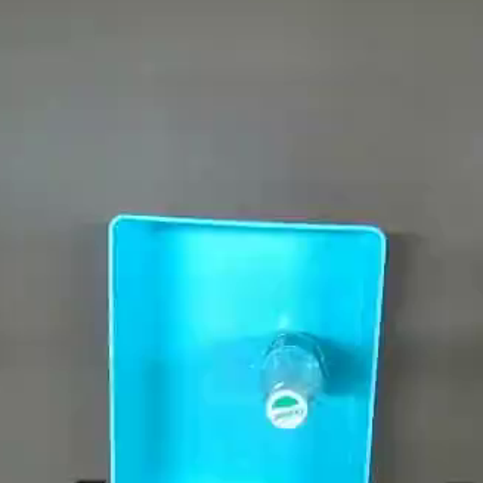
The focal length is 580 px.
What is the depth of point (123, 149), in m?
0.589
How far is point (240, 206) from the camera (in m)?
0.594
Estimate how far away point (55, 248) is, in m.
0.607
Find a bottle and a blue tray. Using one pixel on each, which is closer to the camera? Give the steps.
Bottle: pixel (293, 368), depth ≈ 49.3 cm
Blue tray: pixel (213, 482), depth ≈ 64.4 cm
Depths: 49.3 < 64.4
Answer: bottle
